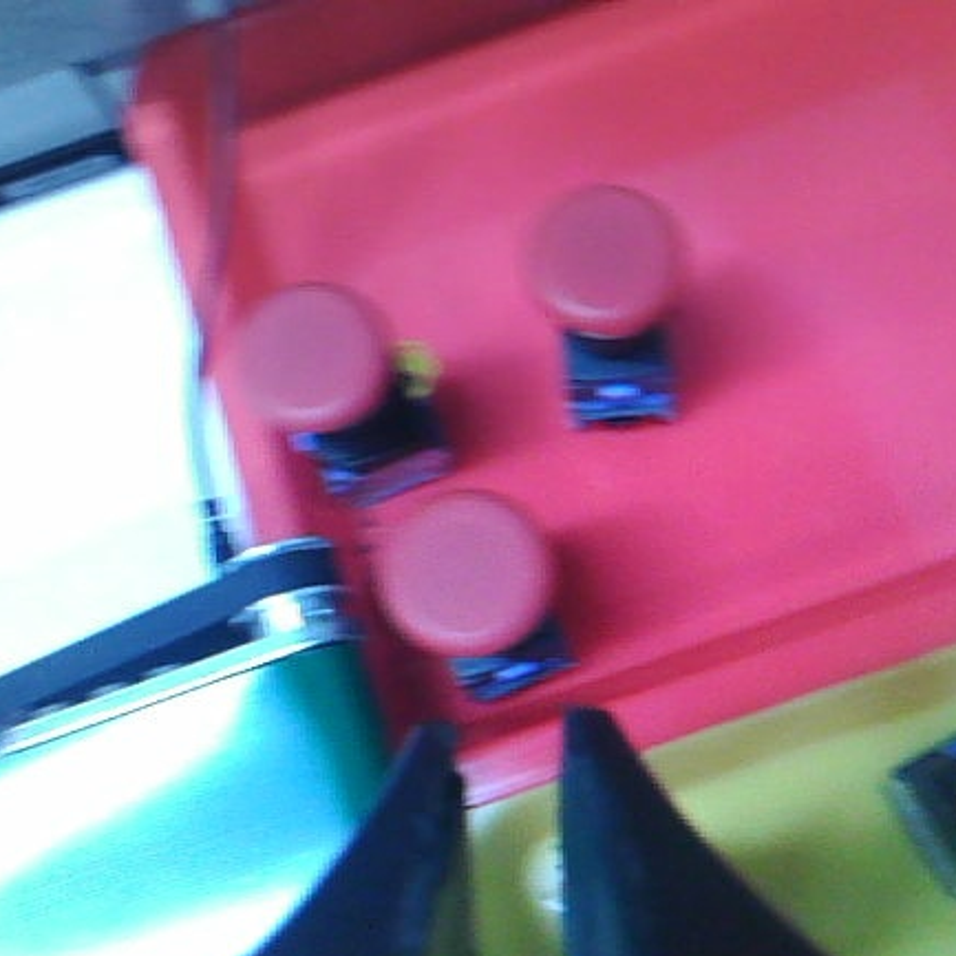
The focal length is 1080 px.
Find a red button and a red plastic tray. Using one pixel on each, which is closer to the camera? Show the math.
Red button: at (462, 568), depth ≈ 23.9 cm
Red plastic tray: at (943, 431), depth ≈ 31.6 cm
Comparison: 23.9 < 31.6
Answer: red button
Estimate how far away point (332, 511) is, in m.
0.32
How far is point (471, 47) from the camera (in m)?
0.37
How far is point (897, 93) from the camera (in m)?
0.35
